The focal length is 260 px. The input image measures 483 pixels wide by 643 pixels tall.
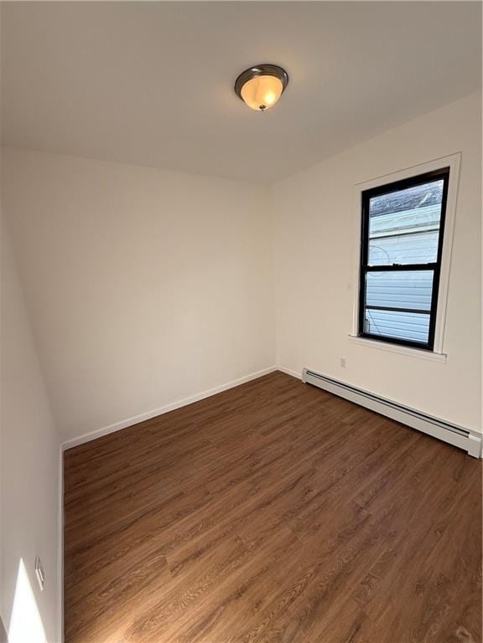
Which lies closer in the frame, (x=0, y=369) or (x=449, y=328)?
(x=0, y=369)

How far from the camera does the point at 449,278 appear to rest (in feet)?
6.83

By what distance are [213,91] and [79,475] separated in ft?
9.72

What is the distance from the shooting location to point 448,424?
7.32 ft

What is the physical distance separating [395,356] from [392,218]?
132cm

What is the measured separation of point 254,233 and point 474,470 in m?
3.13

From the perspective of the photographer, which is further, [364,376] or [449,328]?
[364,376]

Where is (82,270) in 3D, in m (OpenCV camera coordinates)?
(-1.43, -0.47, 2.36)

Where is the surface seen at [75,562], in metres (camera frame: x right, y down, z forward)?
(-0.96, 1.40, 1.51)

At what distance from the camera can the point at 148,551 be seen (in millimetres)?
1547

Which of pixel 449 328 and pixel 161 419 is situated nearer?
pixel 449 328

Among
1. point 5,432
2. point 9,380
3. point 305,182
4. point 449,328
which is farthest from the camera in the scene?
point 305,182

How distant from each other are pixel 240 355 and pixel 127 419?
154 cm

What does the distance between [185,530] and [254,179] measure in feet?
11.4

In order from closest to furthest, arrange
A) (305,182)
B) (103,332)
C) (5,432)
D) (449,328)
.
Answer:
(5,432) → (449,328) → (103,332) → (305,182)

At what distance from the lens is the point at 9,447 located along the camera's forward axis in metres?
1.08

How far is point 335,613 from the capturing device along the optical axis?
4.01 feet

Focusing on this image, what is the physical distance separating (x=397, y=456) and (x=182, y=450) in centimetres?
182

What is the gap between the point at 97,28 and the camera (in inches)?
44.4

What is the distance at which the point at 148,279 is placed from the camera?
271 centimetres

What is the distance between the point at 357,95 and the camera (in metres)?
1.71

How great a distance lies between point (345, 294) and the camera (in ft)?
9.41

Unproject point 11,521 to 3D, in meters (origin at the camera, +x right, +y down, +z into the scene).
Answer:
(-0.82, 0.71, 0.93)
